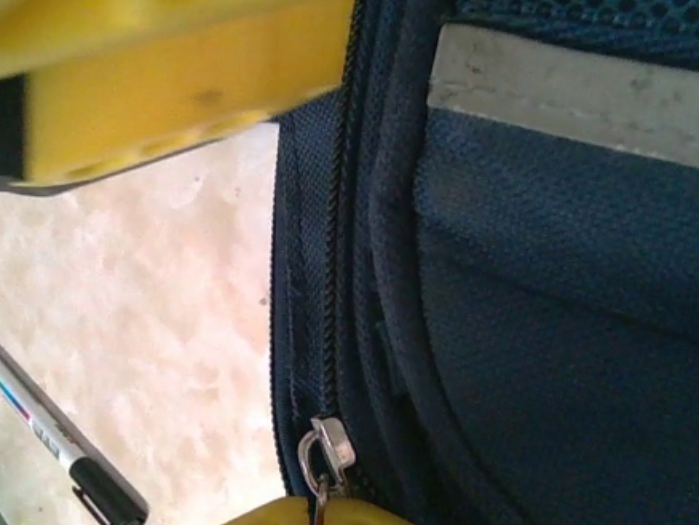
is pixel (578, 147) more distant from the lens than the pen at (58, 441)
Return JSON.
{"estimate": false}
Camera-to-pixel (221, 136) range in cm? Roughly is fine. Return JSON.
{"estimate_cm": 11}
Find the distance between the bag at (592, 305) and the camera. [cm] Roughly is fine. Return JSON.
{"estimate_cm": 9}
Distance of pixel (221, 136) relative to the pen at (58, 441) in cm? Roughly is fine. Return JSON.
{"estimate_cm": 22}
